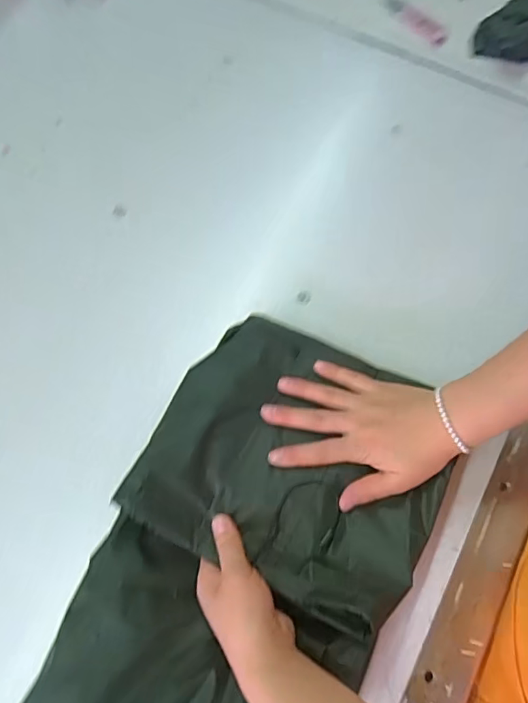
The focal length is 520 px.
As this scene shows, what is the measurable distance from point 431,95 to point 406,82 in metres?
0.04

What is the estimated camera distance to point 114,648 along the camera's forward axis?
360 millimetres

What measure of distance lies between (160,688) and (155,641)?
32mm

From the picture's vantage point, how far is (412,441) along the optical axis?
410 millimetres

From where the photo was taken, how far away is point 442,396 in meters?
0.41

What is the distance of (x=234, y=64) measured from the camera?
688 mm

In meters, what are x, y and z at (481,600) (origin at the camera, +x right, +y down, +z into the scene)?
(0.192, 0.221, 0.416)

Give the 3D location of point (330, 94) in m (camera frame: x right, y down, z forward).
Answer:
(0.084, -0.295, 0.658)

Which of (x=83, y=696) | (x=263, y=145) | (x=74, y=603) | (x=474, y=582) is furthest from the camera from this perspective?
(x=263, y=145)

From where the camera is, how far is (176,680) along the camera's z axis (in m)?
0.35

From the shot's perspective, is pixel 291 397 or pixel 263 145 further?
pixel 263 145

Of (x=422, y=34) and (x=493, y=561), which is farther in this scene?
(x=422, y=34)

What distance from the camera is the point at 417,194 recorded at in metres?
0.60

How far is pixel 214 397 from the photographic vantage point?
0.44m

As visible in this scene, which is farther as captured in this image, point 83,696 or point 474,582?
point 474,582

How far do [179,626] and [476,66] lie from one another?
69.3 cm

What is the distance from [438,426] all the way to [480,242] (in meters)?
0.25

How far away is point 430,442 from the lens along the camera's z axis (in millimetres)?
406

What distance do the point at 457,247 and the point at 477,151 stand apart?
128 millimetres

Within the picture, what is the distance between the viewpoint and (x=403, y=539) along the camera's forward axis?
1.304 ft

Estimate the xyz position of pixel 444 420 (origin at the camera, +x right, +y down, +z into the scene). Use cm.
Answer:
(14.7, 6.0, 40.4)

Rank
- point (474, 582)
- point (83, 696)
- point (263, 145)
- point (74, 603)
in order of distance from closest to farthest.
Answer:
1. point (83, 696)
2. point (74, 603)
3. point (474, 582)
4. point (263, 145)

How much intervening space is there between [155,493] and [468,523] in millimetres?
277
